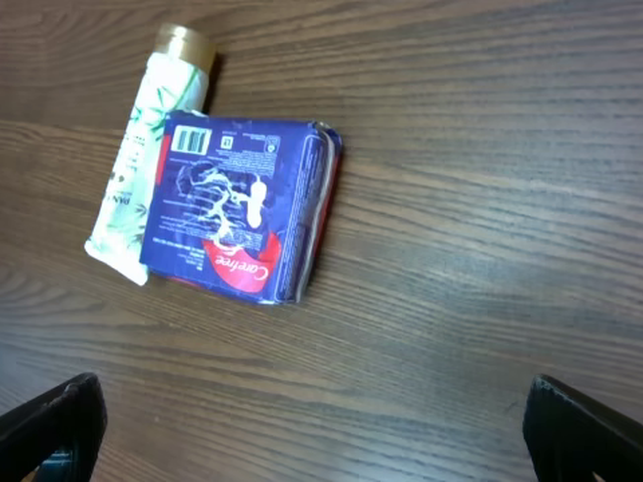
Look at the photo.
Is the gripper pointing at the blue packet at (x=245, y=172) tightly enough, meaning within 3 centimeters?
no
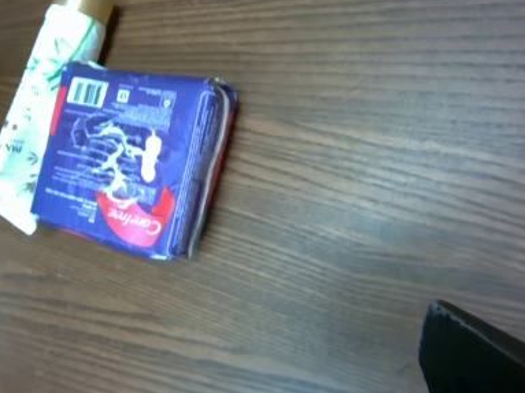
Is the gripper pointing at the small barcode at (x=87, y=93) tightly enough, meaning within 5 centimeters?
no
